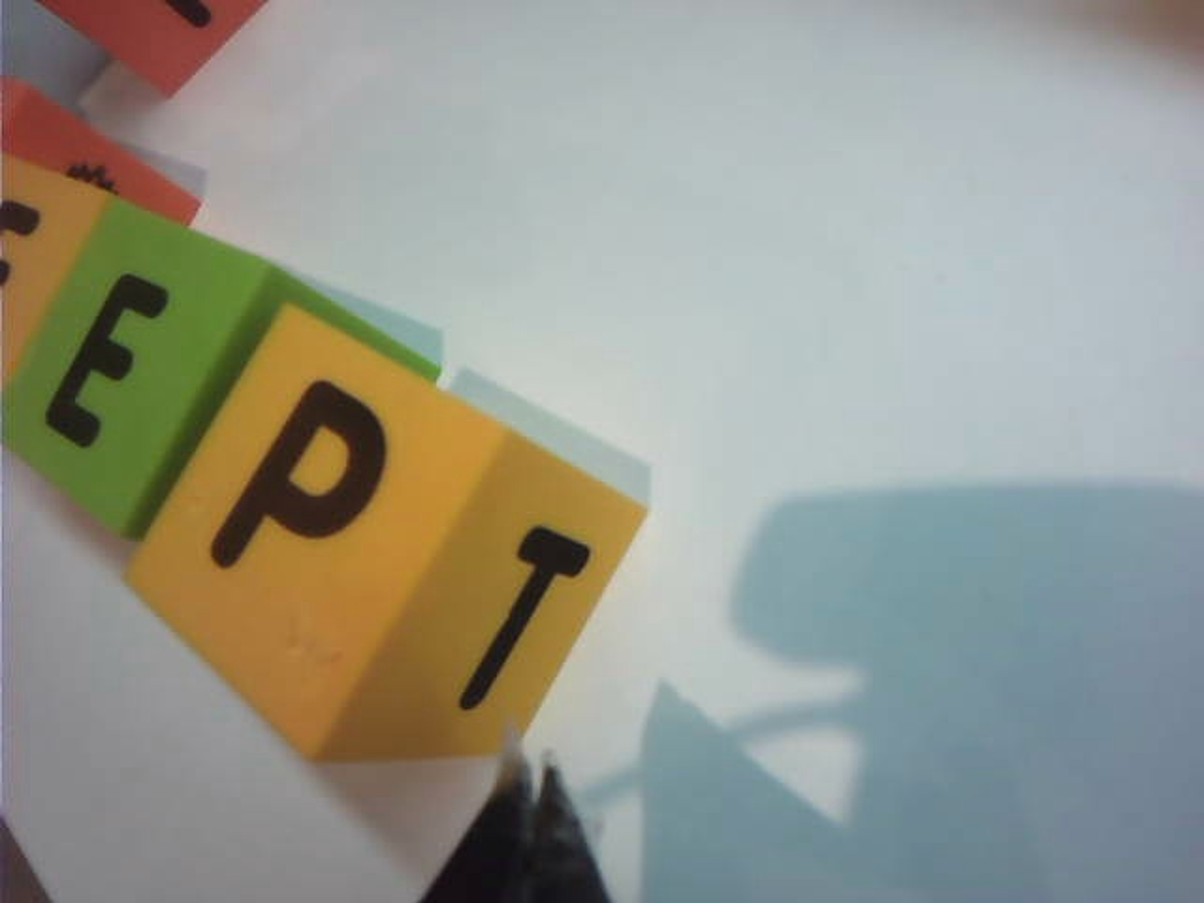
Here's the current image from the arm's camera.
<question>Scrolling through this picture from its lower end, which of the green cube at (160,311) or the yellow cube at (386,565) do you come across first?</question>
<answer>the yellow cube</answer>
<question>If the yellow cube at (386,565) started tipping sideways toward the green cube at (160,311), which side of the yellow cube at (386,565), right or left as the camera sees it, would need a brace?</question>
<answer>left</answer>
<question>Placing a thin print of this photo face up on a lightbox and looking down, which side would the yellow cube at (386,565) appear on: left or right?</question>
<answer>left</answer>
